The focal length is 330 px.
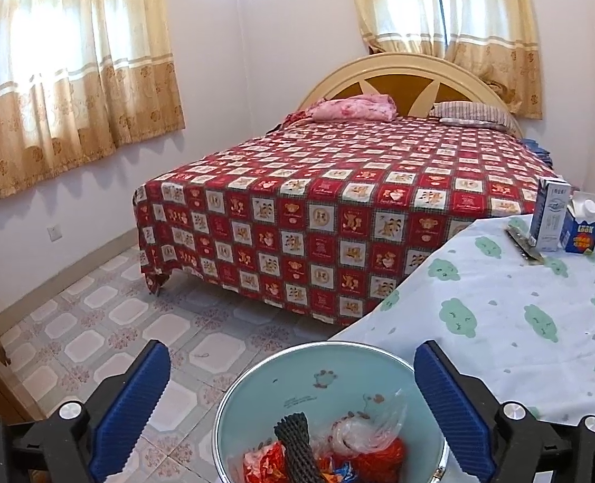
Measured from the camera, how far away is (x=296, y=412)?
1.249ft

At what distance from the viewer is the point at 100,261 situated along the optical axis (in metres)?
1.90

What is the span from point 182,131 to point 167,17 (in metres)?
0.97

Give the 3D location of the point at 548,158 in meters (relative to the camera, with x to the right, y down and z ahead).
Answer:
(1.790, -0.613, 1.766)

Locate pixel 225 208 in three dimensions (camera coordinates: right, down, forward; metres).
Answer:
(-0.239, -0.113, 1.071)

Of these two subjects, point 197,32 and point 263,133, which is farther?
point 263,133

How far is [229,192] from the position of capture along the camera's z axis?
1.03 metres

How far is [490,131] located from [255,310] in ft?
5.94

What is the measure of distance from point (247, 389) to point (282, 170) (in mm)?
872

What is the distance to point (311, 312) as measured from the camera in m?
1.09

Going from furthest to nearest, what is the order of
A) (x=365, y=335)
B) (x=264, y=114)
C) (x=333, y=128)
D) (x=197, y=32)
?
(x=264, y=114), (x=197, y=32), (x=333, y=128), (x=365, y=335)

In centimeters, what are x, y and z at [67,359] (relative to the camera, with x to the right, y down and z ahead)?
(-101.9, 51.4, 111.1)

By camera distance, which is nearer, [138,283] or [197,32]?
[138,283]

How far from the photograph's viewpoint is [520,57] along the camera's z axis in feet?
5.81

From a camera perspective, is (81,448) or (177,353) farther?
(177,353)

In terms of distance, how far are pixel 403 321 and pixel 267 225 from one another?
26.26 inches

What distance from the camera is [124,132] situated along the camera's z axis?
5.892 ft

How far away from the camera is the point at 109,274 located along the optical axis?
1.78 m

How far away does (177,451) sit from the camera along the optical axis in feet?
2.54

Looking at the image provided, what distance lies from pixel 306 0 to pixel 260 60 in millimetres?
769

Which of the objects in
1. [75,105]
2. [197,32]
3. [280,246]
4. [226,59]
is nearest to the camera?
[280,246]

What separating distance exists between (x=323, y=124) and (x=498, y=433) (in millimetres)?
2397

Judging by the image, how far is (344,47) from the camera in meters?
2.46
